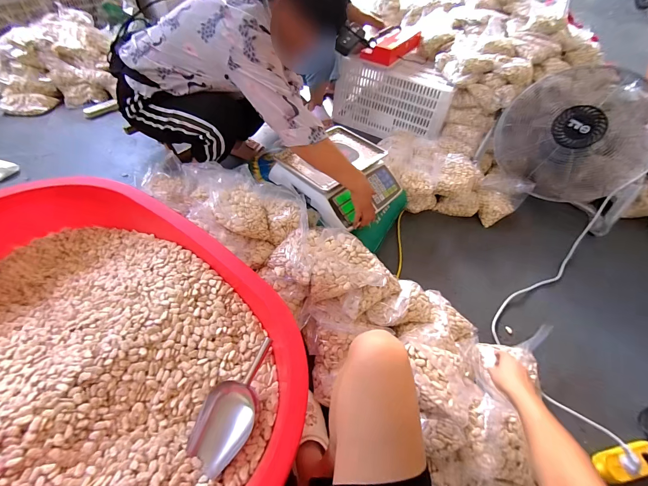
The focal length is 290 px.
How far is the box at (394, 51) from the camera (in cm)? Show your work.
Edge pixels: (369, 62), (420, 32)
Real span ≈ 28.7 cm
Span in the image = √((420 − 369)² + (62 − 32)²) = 59 px
Depth = focal length × real span ÷ span in the image = 290 × 28.7 ÷ 59 = 141.1 cm
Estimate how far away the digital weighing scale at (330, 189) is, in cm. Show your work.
Edge pixels: (269, 173), (402, 190)
Real span ≈ 45.5 cm
Span in the image = √((402 − 269)² + (190 − 173)²) = 134 px
Depth = focal length × real span ÷ span in the image = 290 × 45.5 ÷ 134 = 98.5 cm
